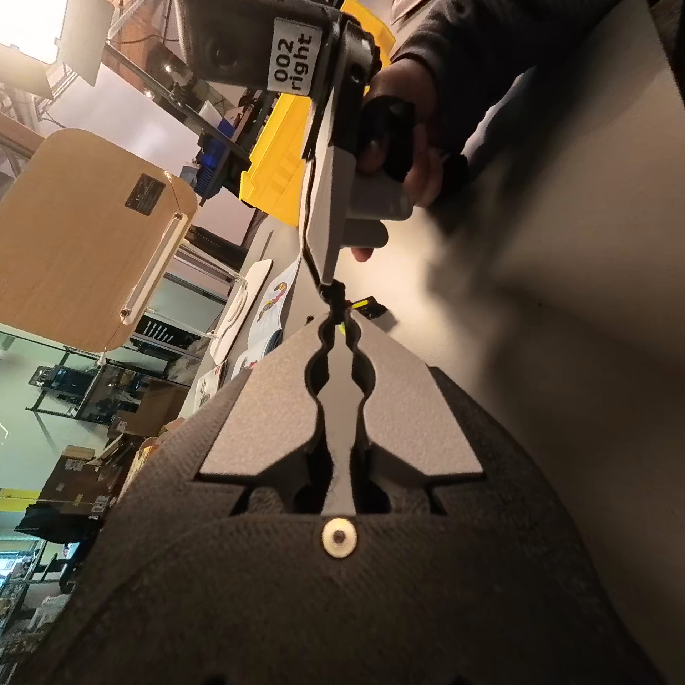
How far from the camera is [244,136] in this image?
2.133 meters

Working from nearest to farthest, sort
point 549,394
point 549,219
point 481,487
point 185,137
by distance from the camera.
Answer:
1. point 481,487
2. point 549,394
3. point 549,219
4. point 185,137

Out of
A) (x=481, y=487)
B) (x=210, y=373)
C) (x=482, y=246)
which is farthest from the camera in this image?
(x=210, y=373)

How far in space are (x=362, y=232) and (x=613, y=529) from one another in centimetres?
17.7

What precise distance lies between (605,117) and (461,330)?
13.0 centimetres

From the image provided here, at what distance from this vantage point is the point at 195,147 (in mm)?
4621

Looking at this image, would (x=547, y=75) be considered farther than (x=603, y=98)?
Yes

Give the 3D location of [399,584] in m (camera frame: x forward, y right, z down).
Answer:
(0.045, 0.009, 0.038)

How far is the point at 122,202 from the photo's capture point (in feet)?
1.620

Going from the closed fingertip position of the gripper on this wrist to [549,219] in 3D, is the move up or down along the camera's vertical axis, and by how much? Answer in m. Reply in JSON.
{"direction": "up", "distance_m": 0.049}

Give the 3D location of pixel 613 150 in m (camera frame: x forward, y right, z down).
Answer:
(0.139, 0.131, -0.092)

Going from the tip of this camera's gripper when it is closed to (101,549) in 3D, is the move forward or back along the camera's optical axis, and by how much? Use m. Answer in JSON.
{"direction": "back", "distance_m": 0.100}

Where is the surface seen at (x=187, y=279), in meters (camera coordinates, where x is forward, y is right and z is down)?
(4.004, -2.160, -0.882)

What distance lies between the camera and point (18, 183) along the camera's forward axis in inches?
17.61

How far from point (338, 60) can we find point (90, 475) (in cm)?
426.0

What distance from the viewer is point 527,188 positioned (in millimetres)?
168

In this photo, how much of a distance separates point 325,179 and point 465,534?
5.78 inches

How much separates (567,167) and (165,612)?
0.227 meters

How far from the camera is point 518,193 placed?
17.1cm

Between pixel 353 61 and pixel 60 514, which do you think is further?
pixel 60 514

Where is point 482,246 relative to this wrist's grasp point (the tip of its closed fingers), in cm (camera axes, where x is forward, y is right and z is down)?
(2.4, 8.6, -4.4)

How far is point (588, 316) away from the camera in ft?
0.390

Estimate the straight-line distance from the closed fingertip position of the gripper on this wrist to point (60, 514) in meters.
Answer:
4.257

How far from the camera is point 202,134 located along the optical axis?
6.738 ft

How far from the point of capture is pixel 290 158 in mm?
438

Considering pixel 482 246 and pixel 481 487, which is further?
pixel 482 246

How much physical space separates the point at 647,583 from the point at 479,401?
0.239 ft
